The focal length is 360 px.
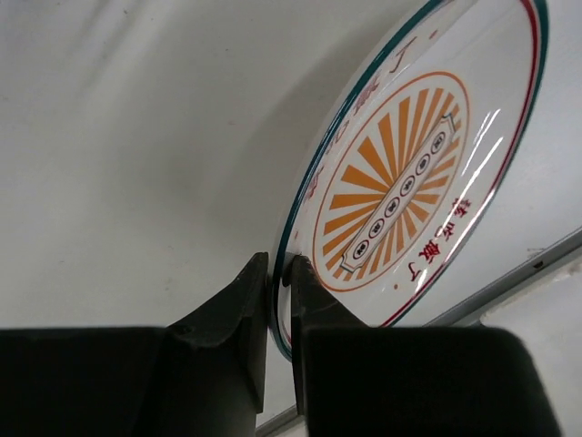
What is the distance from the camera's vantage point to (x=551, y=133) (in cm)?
22.2

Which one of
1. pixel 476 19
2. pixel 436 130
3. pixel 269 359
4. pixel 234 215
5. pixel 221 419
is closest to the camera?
pixel 221 419

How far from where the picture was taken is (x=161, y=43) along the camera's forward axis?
0.167m

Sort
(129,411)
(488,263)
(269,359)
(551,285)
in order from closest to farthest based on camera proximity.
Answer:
1. (129,411)
2. (269,359)
3. (488,263)
4. (551,285)

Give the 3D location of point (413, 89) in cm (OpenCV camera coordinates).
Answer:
(5.3, -5.9, 15.7)

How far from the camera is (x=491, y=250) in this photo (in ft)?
0.921

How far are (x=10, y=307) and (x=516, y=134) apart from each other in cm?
36.0

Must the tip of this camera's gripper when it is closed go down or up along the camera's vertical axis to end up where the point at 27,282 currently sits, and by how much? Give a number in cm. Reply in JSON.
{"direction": "down", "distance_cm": 2.5}

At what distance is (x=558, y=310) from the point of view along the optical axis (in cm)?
33.8

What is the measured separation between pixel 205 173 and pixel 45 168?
0.087 m

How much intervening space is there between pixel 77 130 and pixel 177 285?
12.5 cm

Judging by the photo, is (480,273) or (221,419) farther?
(480,273)

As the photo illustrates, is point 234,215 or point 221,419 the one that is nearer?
point 221,419

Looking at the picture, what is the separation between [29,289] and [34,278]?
1.3 cm

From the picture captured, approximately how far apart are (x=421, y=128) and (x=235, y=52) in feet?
0.325

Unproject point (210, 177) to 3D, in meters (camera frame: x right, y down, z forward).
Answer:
(-0.049, -0.027, 0.211)

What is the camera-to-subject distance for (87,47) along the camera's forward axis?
0.165 m

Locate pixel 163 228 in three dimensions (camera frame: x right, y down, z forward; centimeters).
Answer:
(-8.5, 0.3, 23.1)

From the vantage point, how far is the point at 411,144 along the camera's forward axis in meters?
0.177

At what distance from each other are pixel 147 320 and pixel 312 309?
23.5 cm

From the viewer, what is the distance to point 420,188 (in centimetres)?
20.3

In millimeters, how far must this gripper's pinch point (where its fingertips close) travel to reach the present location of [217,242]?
102

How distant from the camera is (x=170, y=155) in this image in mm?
201

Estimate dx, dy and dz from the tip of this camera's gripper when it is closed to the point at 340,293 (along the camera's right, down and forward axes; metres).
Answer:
(0.035, 0.027, 0.070)

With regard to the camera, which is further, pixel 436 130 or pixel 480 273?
pixel 480 273

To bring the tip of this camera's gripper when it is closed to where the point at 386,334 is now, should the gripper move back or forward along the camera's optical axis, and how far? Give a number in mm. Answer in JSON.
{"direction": "back", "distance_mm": 116}

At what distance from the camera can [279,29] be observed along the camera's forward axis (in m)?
0.169
